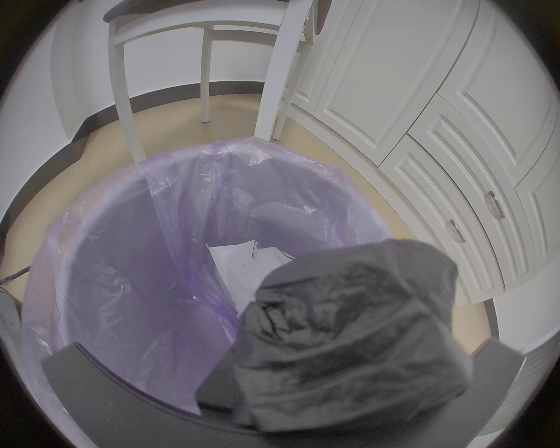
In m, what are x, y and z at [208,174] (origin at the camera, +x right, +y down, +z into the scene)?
(-0.054, -0.037, 0.103)

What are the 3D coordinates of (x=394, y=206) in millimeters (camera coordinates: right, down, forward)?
(490, -77, 555)

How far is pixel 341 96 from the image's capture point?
490 millimetres

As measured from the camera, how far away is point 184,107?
59.2 cm

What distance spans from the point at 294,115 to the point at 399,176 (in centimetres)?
61.8

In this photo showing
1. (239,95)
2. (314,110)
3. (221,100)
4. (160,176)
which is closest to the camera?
(160,176)

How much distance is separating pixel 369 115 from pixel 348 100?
111 mm

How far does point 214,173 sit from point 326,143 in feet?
2.394

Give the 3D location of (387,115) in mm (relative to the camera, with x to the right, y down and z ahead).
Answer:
(391, -395, 401)

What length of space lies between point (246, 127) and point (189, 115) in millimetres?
304

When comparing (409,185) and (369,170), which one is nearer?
(409,185)

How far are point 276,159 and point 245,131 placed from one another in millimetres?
575

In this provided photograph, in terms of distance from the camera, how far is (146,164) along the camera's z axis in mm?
77

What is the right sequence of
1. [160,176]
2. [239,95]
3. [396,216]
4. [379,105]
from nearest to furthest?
[160,176], [379,105], [396,216], [239,95]

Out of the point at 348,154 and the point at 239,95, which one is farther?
the point at 239,95

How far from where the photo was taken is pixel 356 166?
619 millimetres

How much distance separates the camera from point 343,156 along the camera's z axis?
641mm

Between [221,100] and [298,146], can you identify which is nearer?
[298,146]

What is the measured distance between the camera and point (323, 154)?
618 mm

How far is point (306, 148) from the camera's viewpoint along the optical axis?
1.987 feet

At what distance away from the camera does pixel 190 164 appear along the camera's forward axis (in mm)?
93

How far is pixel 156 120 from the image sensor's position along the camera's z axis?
0.486 m

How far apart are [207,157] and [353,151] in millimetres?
680
